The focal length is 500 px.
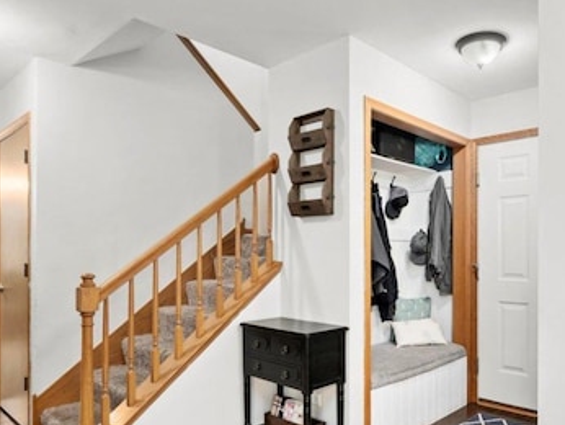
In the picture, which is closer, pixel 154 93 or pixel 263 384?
pixel 263 384

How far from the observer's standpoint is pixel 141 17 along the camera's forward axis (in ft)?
8.80

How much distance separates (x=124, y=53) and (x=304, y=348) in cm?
235

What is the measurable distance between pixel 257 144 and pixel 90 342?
2408 mm

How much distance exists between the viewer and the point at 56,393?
303 centimetres

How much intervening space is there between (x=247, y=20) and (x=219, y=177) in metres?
1.71

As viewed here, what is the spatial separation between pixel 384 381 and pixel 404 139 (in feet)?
5.93

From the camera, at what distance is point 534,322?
12.2ft

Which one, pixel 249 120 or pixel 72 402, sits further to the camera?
pixel 249 120

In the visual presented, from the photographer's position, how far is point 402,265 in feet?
13.8

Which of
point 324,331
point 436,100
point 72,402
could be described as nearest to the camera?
point 324,331

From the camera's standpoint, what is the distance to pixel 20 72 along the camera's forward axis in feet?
11.2

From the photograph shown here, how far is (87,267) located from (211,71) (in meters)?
1.66

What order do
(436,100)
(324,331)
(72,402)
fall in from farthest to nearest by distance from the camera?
(436,100)
(72,402)
(324,331)

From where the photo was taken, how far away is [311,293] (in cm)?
300

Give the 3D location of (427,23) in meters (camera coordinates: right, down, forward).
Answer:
(0.74, -0.97, 2.85)

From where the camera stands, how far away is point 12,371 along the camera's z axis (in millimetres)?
3308

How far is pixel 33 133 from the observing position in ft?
10.3

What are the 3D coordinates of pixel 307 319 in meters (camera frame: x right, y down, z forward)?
(0.15, 0.65, 2.98)

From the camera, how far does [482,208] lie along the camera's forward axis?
4043 millimetres

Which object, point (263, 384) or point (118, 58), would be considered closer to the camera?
point (263, 384)

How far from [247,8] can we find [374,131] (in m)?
1.40

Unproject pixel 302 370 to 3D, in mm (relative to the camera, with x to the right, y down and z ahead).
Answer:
(103, 817, 2508)
